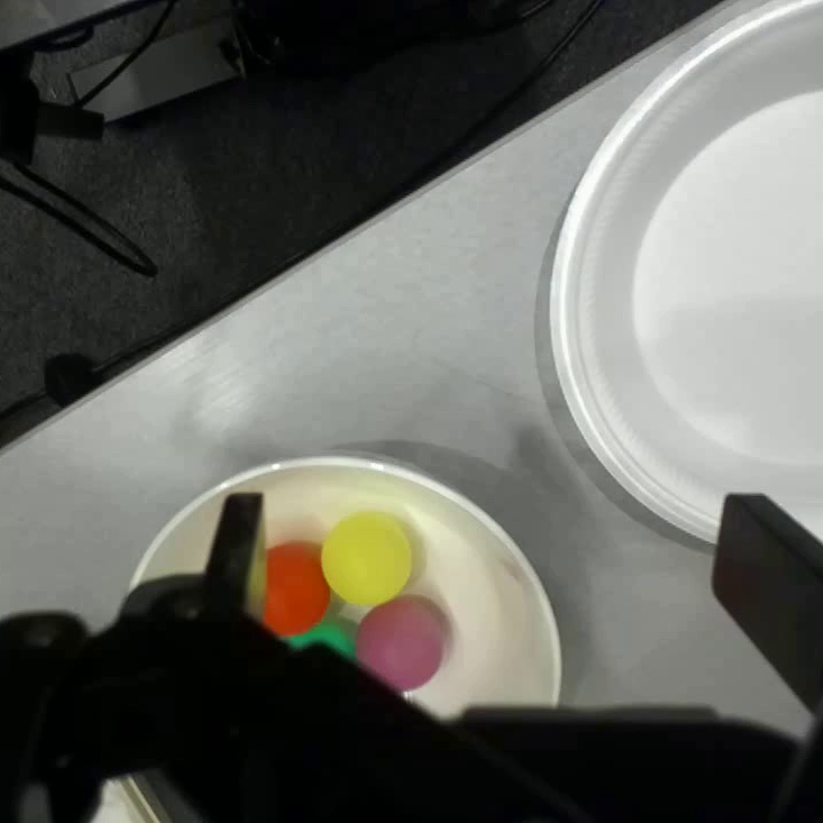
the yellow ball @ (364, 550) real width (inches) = 1.5
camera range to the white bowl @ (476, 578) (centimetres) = 37.3
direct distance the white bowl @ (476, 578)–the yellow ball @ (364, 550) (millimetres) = 55
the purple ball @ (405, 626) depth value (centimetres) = 36.8
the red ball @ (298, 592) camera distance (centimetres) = 36.7
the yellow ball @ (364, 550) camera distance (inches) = 14.1
